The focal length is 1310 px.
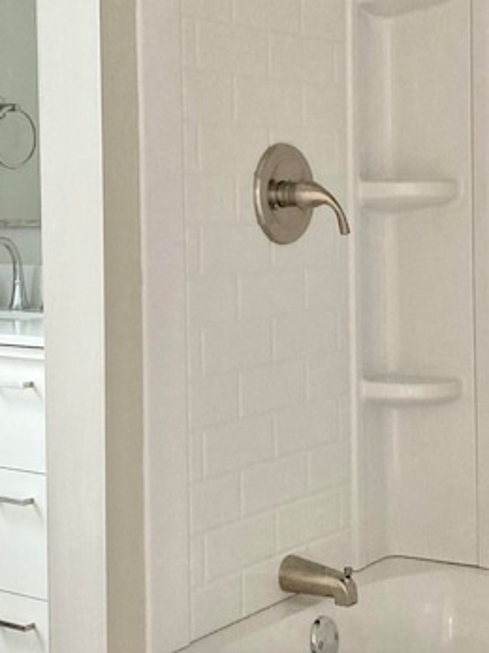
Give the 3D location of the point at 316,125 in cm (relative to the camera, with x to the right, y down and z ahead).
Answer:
(14, -39, 251)

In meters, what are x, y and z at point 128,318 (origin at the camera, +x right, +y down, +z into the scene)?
(-0.18, -0.01, 2.10)

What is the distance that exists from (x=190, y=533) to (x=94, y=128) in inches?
27.8

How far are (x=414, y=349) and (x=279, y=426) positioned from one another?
1.44ft

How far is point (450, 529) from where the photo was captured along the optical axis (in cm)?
272

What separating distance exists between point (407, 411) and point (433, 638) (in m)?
0.47

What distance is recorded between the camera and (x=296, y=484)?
2497mm

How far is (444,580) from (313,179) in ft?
2.76

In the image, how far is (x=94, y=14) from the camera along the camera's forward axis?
6.62ft

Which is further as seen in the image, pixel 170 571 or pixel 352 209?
pixel 352 209

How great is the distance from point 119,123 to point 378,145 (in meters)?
0.82

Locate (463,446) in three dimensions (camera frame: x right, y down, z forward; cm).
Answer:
(45, 25, 270)

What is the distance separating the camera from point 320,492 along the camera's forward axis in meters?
2.56

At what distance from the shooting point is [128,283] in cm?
210

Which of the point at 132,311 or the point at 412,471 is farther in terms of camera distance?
the point at 412,471

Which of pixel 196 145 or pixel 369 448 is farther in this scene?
pixel 369 448

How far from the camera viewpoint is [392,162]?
2.73m

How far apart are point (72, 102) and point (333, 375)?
831 mm

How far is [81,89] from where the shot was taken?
2.04m

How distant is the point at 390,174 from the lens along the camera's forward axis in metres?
2.73

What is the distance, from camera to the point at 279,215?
94.1 inches
